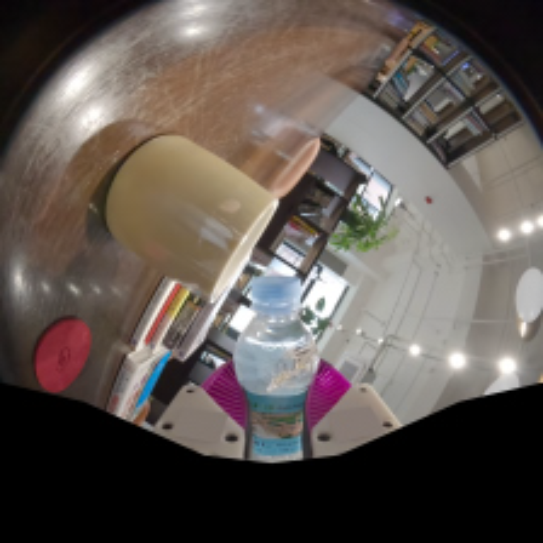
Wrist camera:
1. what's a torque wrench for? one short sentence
It tightens a bolt or nut to a set torque.
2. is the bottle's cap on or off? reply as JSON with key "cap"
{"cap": "on"}
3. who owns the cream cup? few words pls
Can't tell from a photo.
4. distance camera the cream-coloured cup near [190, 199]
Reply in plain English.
The cream-coloured cup near [190, 199] lies at roughly 9.1 cm from the camera.
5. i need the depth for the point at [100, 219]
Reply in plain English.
The point at [100, 219] lies at roughly 9.7 cm from the camera.
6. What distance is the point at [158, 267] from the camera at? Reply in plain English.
In this image, the depth of the point at [158, 267] is roughly 11.1 cm.
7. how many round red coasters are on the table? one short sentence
There is one round red coaster on the table.
